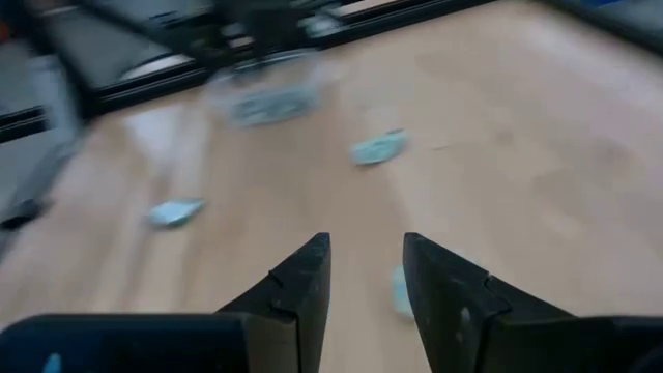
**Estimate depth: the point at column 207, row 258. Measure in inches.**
11.7 inches from the camera.

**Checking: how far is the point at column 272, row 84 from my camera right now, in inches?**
Roughly 17.7 inches.

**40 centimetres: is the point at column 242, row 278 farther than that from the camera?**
No

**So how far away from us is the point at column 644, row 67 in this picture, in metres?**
Close to 0.340 metres.

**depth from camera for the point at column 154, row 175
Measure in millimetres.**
Looks like 407 millimetres.

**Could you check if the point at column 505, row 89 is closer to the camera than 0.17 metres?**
No

